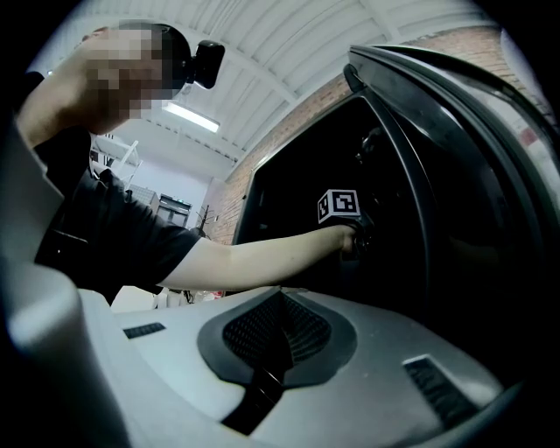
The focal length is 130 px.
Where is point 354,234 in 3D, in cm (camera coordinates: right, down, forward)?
(16.1, 2.8, 27.0)

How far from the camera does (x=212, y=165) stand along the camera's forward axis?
2649 millimetres

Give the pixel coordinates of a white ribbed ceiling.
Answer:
(288, 52)

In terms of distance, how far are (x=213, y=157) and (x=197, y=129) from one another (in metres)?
0.72

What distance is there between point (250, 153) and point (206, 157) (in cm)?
129.3

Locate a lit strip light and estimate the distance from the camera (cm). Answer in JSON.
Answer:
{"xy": [191, 116], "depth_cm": 136.1}

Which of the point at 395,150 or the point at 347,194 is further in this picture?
the point at 347,194

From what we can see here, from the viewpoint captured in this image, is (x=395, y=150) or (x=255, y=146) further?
(x=255, y=146)

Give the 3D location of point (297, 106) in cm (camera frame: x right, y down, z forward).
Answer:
(18.7, -132.8, 123.5)

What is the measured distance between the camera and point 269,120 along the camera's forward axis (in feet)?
6.10

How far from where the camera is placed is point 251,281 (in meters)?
0.21

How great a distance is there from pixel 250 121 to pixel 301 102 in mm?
1077

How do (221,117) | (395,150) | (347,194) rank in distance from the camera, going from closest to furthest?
(395,150) → (347,194) → (221,117)

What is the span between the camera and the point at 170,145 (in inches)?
79.50

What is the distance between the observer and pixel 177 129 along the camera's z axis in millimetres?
1896

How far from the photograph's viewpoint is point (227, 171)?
2861 millimetres

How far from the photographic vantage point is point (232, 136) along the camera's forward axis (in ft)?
7.33

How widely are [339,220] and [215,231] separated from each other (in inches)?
89.78

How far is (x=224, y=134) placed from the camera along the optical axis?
2172mm
